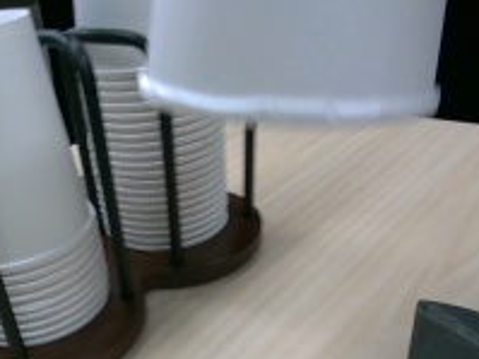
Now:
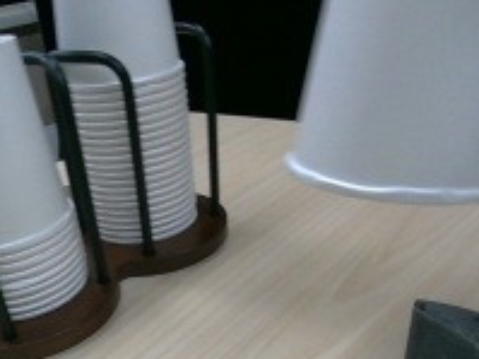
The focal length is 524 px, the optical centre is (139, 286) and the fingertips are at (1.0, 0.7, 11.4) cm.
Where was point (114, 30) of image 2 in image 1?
[143, 4]
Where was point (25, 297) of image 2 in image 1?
[40, 320]
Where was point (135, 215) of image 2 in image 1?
[164, 219]
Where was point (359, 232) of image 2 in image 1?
[413, 238]
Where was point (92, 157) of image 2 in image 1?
[118, 154]
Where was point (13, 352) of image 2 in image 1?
out of view
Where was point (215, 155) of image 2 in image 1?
[251, 151]
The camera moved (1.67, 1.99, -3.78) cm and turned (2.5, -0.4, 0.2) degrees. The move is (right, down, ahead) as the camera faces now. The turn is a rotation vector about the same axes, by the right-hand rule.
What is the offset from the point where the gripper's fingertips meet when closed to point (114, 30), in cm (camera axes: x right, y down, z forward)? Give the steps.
Match in image 1: (143, 4)
Lens distortion: small
Corrected for the turn = (143, 4) rotated by (-2.5, 0.4, -0.2) degrees = (146, 33)
Disparity in x = 146 - 114 = 32 px
Pixels from centre = 146 - 139 = 7 px
Depth = (focal length * move right - pixels from centre * move ahead) / disparity = (524 * 1.67 - 7 * (-3.78)) / 32 = (875.08 - (-26.46)) / 32 = 901.54 / 32 = 28.2 cm
Right of the camera = (x - centre x) * depth / focal length = (114 - 139) * 28.2 / 524 = -1.3 cm
Down from the camera = (y - centre y) * depth / focal length = (30 - 286) * 28.2 / 524 = -13.8 cm
Offset = (right, down, depth) - fingertips = (-1.3, -13.8, 28.2) - (1.0, 0.7, 11.4) = (-2.3, -14.5, 16.8) cm
If I closed now, would that point be between the fingertips? no
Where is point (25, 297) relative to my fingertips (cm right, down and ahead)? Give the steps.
Match in image 1: (40, 320)
Lens distortion: small
Corrected for the turn = (40, 320) rotated by (-2.5, 0.4, -0.2) degrees = (44, 343)
Disparity in y = 343 - 297 = 46 px
Pixels from centre = 343 - 286 = 57 px
Depth = (focal length * move down - pixels from centre * move ahead) / disparity = (524 * 1.99 - 57 * (-3.78)) / 46 = (1042.76 - (-215.46)) / 46 = 1258.22 / 46 = 27.4 cm
Right of the camera = (x - centre x) * depth / focal length = (25 - 139) * 27.4 / 524 = -6.0 cm
Down from the camera = (y - centre y) * depth / focal length = (297 - 286) * 27.4 / 524 = 0.6 cm
Offset = (right, down, depth) - fingertips = (-6.0, 0.6, 27.4) - (1.0, 0.7, 11.4) = (-7.0, -0.1, 16.0) cm
If I closed now, would that point be between the fingertips? no
